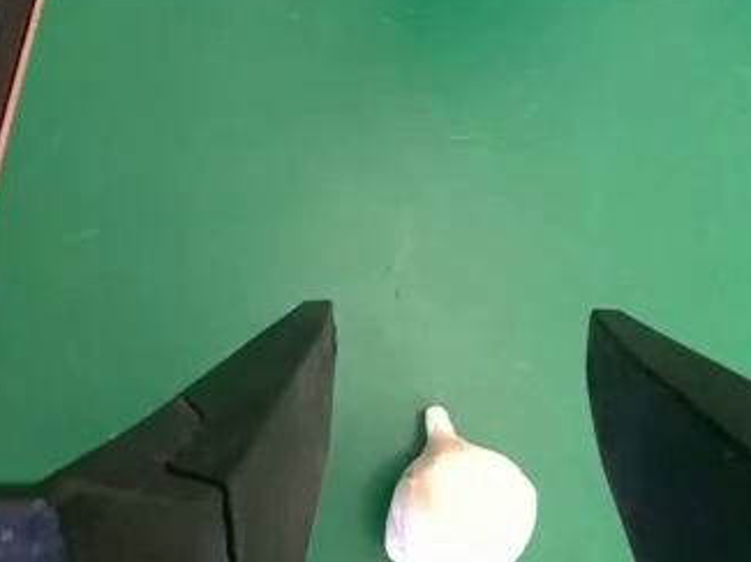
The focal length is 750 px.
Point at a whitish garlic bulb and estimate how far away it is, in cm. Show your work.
Location: (465, 505)
Opposite edges: (399, 479), (533, 530)
Size in pixels = √((533 − 399)² + (530 − 479)²) = 143 px
True size ≈ 3.4 cm
Depth = focal length × true size / size in pixels = 750 × 3.4 / 143 = 17.8 cm
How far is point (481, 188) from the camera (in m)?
0.22
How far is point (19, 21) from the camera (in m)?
0.22
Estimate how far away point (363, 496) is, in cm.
19.0
